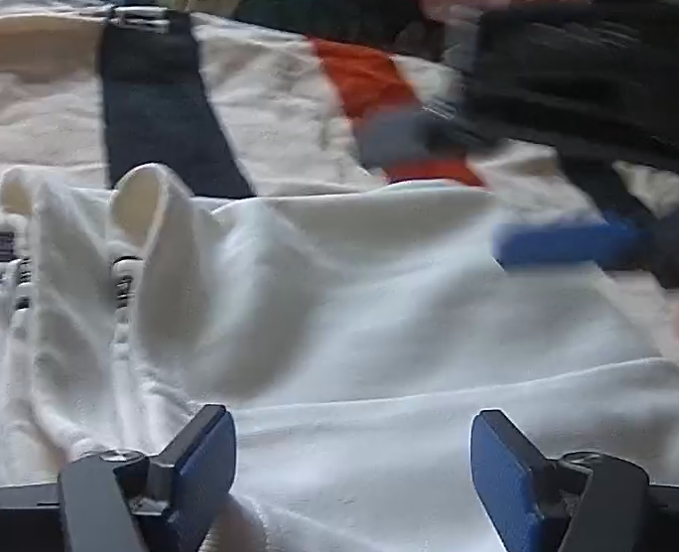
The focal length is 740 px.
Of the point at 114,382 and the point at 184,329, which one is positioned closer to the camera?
the point at 114,382

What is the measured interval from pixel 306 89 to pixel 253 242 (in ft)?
1.041

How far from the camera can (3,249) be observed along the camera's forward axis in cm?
28.3

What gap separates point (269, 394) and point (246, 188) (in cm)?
20.4

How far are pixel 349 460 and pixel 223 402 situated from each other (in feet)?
0.176

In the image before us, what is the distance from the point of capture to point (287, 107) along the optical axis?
23.01 inches

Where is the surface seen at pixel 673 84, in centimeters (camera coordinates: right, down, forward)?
(7.5, -4.2, 15.0)

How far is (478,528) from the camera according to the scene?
22.2 cm

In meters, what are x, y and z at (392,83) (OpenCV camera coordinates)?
(0.049, -0.178, 0.674)

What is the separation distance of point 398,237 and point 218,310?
0.116m

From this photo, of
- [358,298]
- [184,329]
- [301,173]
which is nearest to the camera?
[184,329]

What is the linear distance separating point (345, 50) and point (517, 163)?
217mm

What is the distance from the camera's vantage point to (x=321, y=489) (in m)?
0.221

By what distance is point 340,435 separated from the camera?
0.808 ft

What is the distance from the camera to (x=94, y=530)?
0.082 metres

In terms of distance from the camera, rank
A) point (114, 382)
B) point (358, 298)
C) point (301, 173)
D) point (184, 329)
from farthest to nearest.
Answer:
point (301, 173) > point (358, 298) > point (184, 329) > point (114, 382)

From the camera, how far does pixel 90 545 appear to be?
0.079 metres

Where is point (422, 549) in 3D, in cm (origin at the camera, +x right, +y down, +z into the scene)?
(2.4, 8.1, 20.8)

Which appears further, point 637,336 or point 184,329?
point 637,336

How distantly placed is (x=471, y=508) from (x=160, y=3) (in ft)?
4.300

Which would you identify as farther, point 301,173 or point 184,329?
point 301,173

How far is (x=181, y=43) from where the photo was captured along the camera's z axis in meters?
0.624

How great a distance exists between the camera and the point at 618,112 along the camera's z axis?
0.165 metres
